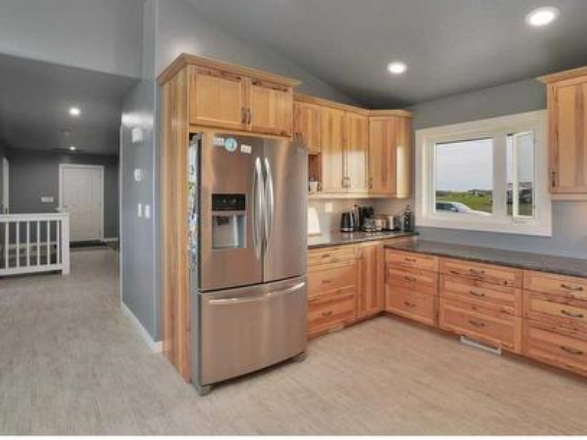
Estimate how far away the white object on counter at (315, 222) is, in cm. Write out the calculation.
Endpoints: (313, 207), (313, 235)
Real size ≈ 32.6 cm
Size in pixels = 235 − 207 = 28 px
Focal length ≈ 360 px
Distance from the camera = focal length × real size / size in pixels = 360 × 32.6 / 28 = 419.1 cm
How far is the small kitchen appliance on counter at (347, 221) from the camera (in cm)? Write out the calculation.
Endpoints: (348, 211), (348, 232)
Real size ≈ 24.8 cm
Size in pixels = 232 − 211 = 21 px
Distance from the camera = focal length × real size / size in pixels = 360 × 24.8 / 21 = 425.1 cm
